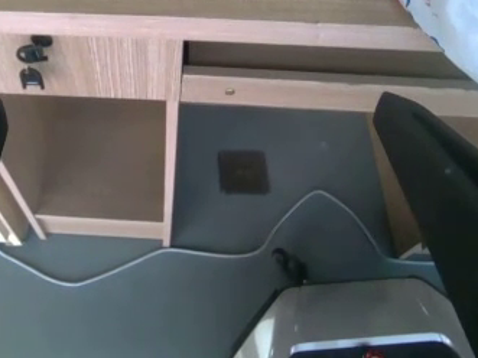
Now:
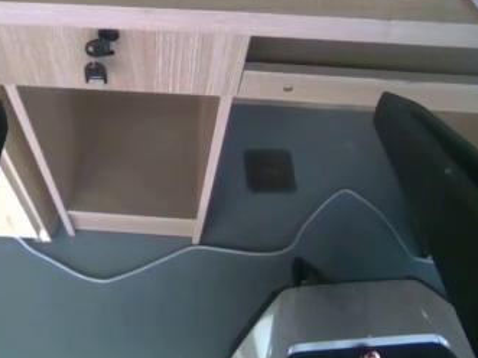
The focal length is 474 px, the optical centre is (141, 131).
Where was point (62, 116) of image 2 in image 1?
[28, 120]
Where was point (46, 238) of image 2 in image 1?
[17, 242]
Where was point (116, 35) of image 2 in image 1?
[49, 40]
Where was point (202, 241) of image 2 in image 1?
[173, 244]
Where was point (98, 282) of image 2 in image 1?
[69, 285]
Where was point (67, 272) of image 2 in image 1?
[36, 275]
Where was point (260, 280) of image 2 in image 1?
[230, 282]
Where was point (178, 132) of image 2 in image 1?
[148, 134]
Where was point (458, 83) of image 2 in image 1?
[398, 84]
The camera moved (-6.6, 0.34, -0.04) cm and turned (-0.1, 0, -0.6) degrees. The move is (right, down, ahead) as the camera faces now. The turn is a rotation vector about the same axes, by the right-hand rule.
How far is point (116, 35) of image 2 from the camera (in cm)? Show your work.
In image 1: (49, 40)
Lens distortion: small
Without the rotation = (49, 40) rotated by (0.1, 0, 0.6) degrees = (50, 38)
Parallax in x = 50 - 116 = -66 px
Pixels from centre = 50 - 141 = -91 px
Depth = (focal length × move right - pixels from centre × move ahead) / parallax = (474 × (-6.6) - (-91) × (-0.04)) / (-66) = (-3128.4 - 3.64) / (-66) = -3132.04 / (-66) = 47.5 cm
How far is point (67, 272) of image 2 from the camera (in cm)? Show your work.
In image 1: (36, 275)
Lens distortion: small
Without the rotation = (36, 275) rotated by (0.1, 0, 0.6) degrees = (35, 273)
Parallax in x = 35 - 67 = -32 px
Pixels from centre = 35 - 141 = -106 px
Depth = (focal length × move right - pixels from centre × move ahead) / parallax = (474 × (-6.6) - (-106) × (-0.04)) / (-32) = (-3128.4 - 4.24) / (-32) = -3132.64 / (-32) = 97.9 cm
